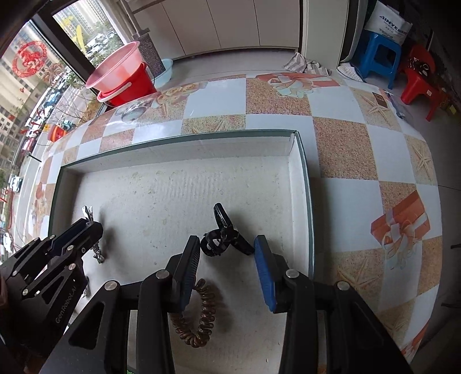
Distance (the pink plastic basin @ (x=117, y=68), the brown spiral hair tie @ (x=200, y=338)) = 39.3 inches
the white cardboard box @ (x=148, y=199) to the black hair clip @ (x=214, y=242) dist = 3.1 inches
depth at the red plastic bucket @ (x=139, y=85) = 30.1 inches
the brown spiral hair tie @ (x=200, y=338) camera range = 3.7 inches
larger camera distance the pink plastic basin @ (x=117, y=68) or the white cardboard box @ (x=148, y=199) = the pink plastic basin
